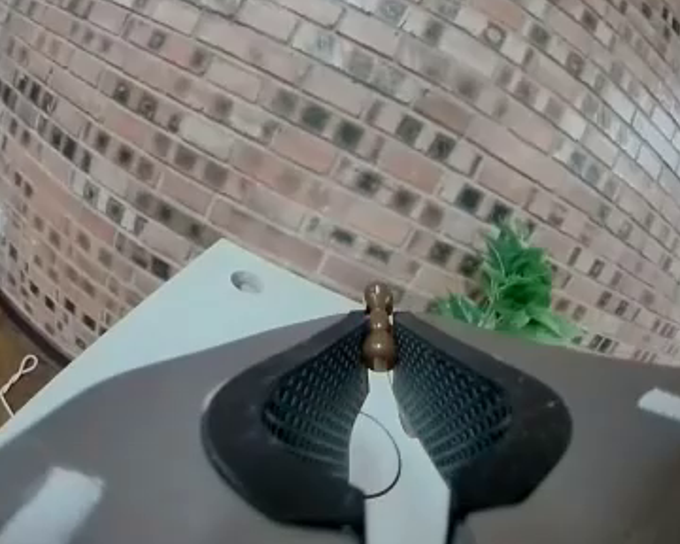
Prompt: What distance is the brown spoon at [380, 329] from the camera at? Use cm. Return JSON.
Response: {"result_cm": 11.1}

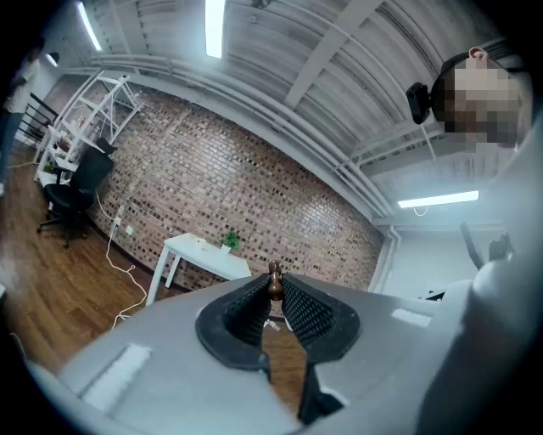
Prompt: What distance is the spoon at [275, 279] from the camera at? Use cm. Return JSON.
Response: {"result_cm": 10.2}

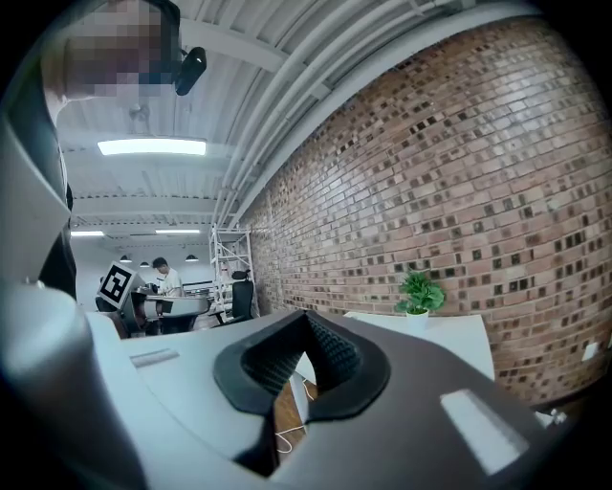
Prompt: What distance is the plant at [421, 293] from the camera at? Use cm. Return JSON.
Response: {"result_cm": 51.3}

